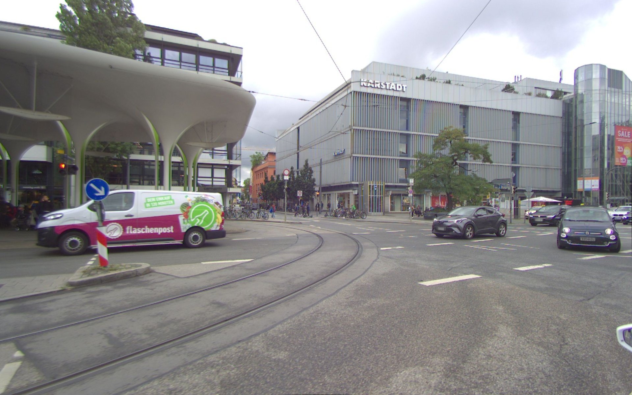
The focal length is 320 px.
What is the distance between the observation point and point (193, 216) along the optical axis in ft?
35.6

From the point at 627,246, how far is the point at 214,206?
14510 millimetres

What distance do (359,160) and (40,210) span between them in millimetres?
38925

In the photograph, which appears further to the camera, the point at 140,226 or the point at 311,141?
the point at 311,141

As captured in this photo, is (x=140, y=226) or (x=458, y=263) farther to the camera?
(x=140, y=226)

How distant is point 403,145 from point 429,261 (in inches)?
1938

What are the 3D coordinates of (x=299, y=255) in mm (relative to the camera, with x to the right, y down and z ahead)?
(-527, 1489, 9065)

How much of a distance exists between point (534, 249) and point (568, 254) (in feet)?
4.62

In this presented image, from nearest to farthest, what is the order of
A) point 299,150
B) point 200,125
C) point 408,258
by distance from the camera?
point 408,258 < point 200,125 < point 299,150

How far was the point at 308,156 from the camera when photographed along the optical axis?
211 feet

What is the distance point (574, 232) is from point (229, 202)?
11.9 m

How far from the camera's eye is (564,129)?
2472 inches

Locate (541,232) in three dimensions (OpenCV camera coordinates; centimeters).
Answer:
(1144, 160, 1659)

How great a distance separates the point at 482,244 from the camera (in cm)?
1170

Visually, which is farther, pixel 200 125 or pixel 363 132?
pixel 363 132

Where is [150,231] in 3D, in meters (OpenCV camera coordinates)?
(-5.23, 0.96, 10.12)

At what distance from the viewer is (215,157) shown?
139 ft

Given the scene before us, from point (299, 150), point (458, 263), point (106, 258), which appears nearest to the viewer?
point (106, 258)

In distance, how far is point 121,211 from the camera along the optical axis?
9.72 metres

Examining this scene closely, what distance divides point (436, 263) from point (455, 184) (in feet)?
86.2

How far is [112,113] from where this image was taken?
1872 cm

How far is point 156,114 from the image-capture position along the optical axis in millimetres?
16071

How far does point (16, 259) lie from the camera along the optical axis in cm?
811
